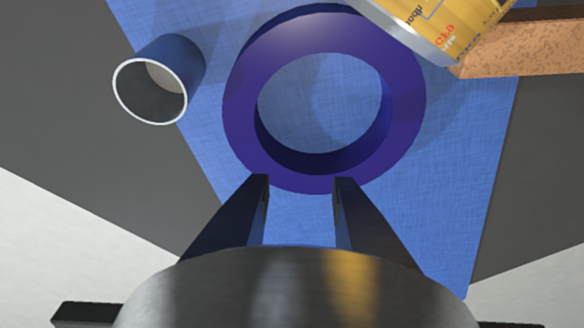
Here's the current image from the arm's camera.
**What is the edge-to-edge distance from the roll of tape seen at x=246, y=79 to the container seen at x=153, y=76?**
1.3 centimeters.

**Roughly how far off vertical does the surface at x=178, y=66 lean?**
0 deg.

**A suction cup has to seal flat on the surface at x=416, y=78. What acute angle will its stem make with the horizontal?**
90 deg.

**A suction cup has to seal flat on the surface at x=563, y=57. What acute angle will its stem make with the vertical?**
0 deg.

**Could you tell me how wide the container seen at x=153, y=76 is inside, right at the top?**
3.0 centimeters.

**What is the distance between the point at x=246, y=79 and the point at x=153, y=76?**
5.6 centimeters.

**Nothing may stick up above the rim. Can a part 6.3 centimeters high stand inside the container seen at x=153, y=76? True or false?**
False.

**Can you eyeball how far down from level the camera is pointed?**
52 deg.

